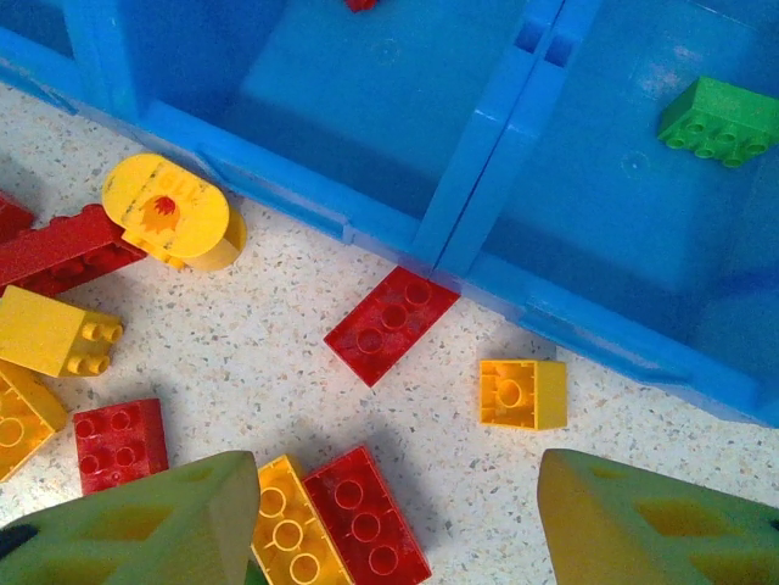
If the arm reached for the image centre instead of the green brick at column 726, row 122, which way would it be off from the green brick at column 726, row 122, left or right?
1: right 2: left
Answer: 2
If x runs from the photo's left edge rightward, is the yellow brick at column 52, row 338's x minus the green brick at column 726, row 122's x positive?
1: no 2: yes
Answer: 1
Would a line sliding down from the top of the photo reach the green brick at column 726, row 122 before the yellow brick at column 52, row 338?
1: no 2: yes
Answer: 2
